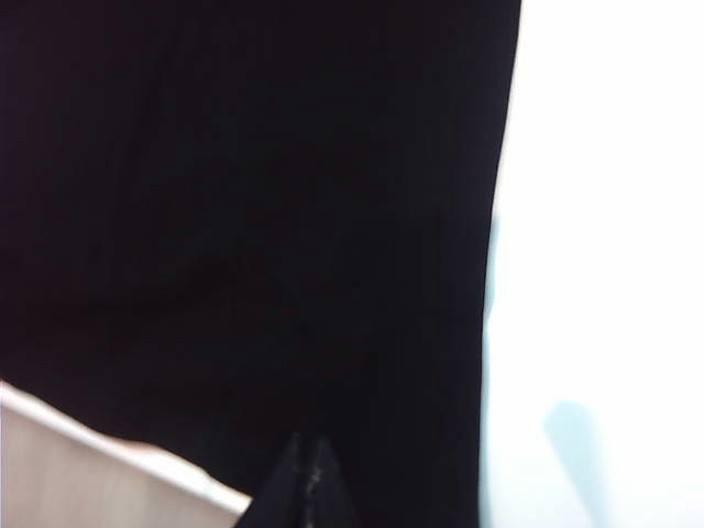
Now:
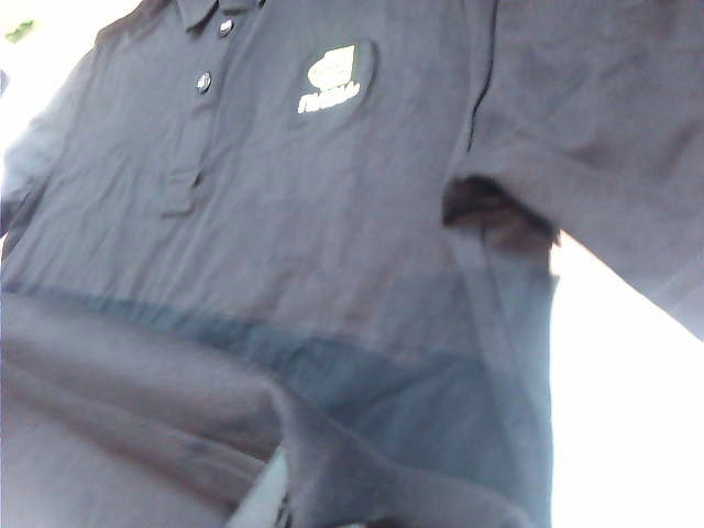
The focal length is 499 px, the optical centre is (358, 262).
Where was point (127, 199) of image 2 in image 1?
out of view
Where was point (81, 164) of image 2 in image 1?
out of view
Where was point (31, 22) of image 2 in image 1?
out of view
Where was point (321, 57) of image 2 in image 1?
out of view
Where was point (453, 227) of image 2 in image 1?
out of view
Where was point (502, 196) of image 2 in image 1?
out of view
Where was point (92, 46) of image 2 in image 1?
out of view
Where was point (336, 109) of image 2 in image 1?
out of view
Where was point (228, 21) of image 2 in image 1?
out of view
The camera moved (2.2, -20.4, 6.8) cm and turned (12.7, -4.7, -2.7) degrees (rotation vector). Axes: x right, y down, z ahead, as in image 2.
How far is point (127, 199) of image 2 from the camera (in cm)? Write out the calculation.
Match in image 1: out of view, so can't triangulate
Depth by eye: about 34.8 cm
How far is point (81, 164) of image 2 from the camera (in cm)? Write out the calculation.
Match in image 1: out of view, so can't triangulate
Depth by eye: about 41.5 cm
